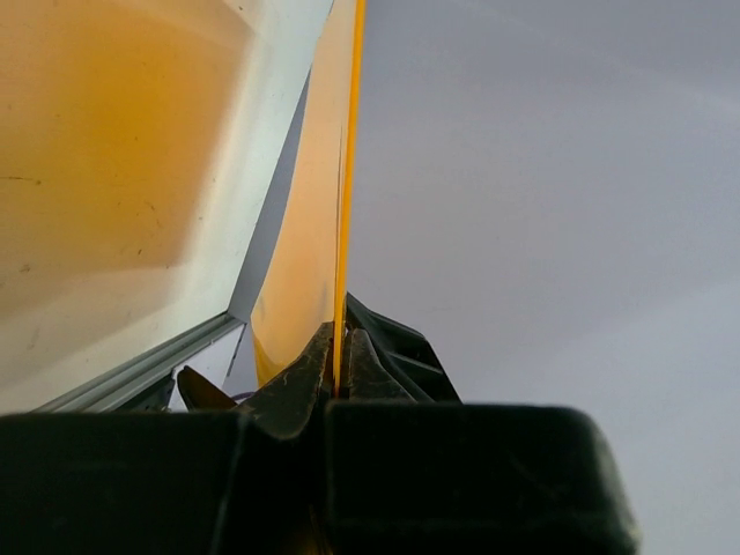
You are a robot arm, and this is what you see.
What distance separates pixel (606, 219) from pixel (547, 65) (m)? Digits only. 0.207
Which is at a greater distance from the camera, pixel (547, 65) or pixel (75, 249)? pixel (547, 65)
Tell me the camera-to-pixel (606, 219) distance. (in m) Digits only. 0.582
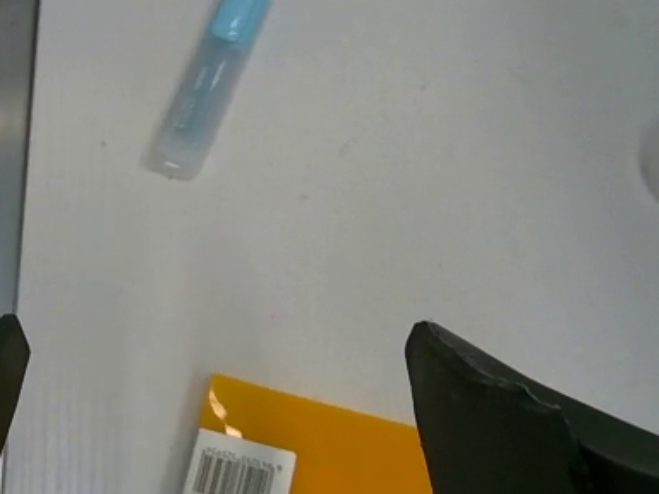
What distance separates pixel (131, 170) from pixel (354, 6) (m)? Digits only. 0.153
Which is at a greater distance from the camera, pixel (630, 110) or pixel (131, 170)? pixel (630, 110)
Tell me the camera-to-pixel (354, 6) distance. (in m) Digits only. 0.371
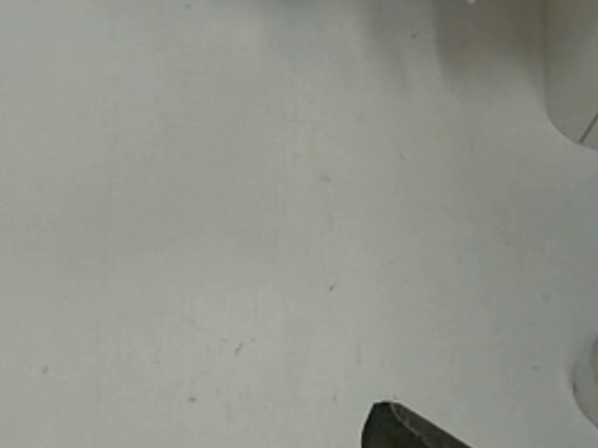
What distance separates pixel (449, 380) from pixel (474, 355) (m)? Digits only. 0.019
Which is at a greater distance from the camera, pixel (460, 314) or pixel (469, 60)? pixel (469, 60)
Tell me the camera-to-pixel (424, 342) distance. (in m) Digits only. 0.419
